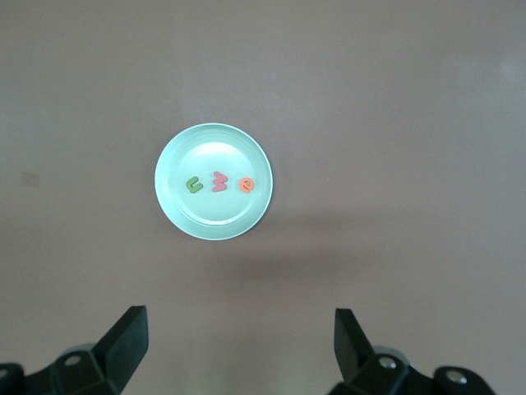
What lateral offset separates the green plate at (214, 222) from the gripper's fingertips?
About 7.5 centimeters to the left, I think.
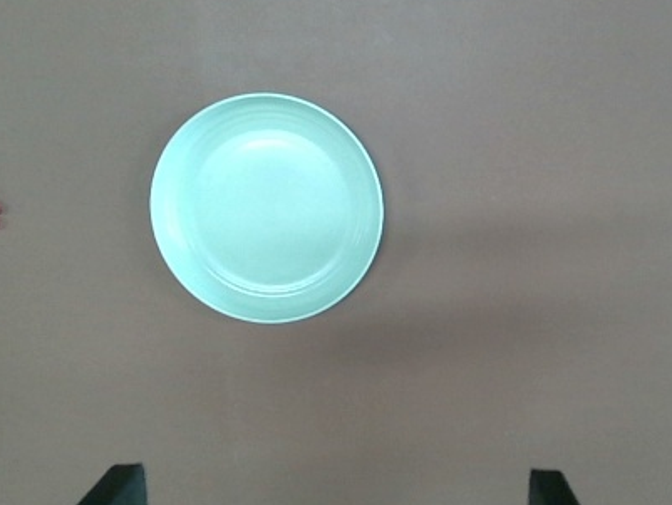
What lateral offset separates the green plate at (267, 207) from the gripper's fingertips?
About 9.0 centimeters to the left, I think.
